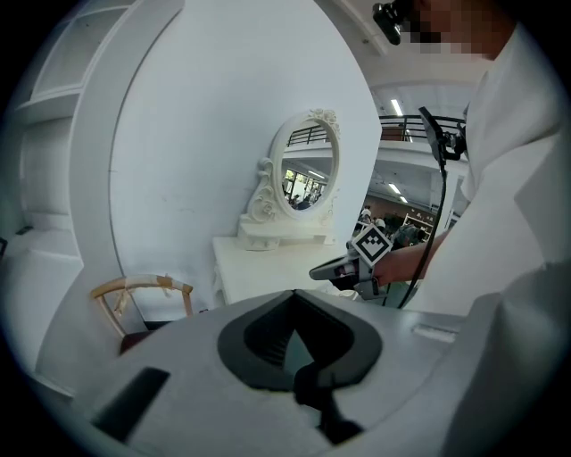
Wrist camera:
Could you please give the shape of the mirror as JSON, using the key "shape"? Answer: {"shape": "oval"}
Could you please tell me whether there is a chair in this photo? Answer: Yes, there is.
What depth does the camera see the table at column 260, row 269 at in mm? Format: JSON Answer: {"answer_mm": 514}
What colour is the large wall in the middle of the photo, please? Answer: The wall is white.
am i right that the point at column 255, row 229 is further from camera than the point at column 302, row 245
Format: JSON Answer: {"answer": false}
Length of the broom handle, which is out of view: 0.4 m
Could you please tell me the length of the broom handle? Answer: The broom handle is 0.4 m long.
